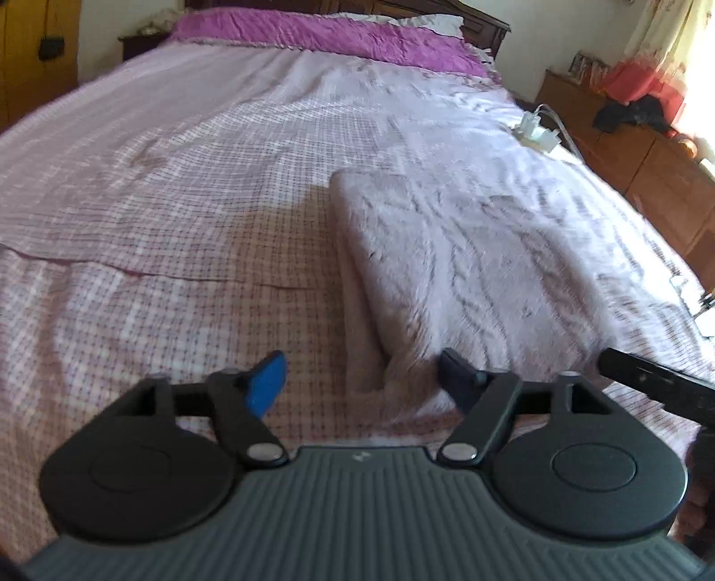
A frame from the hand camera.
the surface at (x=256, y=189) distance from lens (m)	0.30
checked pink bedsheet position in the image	(x=157, y=214)
